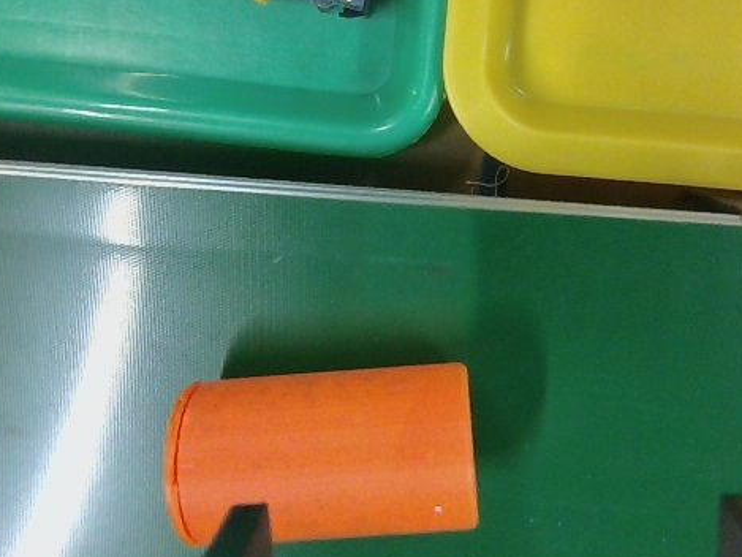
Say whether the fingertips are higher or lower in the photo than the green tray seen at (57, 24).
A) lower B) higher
A)
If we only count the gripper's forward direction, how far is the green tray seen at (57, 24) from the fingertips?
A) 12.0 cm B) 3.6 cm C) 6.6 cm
A)
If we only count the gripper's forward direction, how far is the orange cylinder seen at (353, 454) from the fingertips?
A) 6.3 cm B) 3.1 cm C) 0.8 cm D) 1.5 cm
B)
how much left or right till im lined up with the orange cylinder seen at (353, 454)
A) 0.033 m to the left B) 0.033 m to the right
A)
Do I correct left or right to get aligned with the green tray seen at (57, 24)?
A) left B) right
A)
